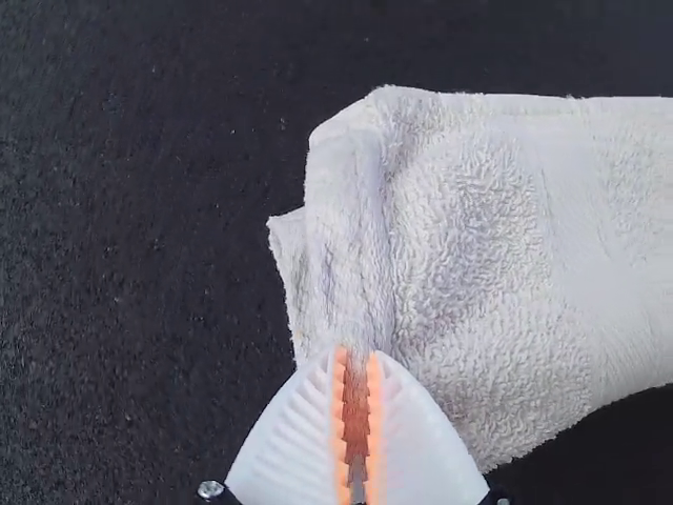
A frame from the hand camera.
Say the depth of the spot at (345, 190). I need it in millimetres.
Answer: Approximately 136 millimeters.
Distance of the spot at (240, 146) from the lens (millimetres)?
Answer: Approximately 170 millimeters.
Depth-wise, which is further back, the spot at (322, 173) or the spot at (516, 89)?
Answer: The spot at (516, 89).
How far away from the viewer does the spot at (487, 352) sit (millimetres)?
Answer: Approximately 134 millimeters.
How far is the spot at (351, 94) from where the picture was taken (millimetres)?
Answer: Approximately 178 millimeters.
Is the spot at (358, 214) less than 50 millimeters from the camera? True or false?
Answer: False.
